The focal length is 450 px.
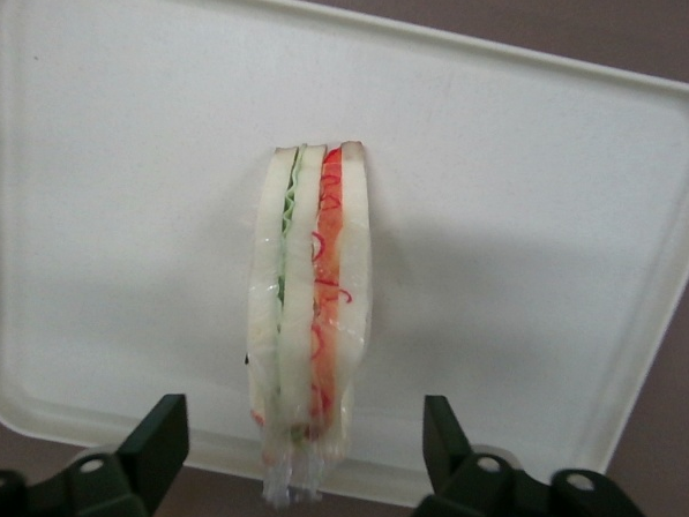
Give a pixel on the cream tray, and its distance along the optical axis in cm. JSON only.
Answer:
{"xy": [524, 210], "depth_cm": 23.9}

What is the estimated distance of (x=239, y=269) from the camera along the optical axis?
9.89 inches

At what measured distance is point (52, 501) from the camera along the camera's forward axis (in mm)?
101

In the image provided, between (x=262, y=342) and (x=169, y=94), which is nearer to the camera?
(x=262, y=342)

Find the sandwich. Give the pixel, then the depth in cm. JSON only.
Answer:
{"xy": [312, 314], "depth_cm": 17.3}

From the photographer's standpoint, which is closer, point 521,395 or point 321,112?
point 321,112

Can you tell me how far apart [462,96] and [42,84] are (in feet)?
0.705

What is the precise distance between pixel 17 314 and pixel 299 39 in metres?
0.225

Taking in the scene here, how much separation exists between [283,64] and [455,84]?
8.6 cm

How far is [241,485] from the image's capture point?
288 mm

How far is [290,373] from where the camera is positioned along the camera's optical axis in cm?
16.8

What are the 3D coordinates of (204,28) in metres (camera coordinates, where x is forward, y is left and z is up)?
(0.220, 0.069, 0.114)

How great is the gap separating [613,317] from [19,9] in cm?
35.0

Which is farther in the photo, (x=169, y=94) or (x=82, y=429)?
(x=82, y=429)

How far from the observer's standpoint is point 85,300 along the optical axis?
258 mm

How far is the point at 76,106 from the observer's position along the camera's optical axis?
231 mm

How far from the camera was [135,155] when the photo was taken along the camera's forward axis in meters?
0.237

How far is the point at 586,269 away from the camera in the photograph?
0.246 meters

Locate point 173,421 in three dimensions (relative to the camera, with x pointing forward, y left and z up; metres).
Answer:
(0.138, 0.053, -0.051)
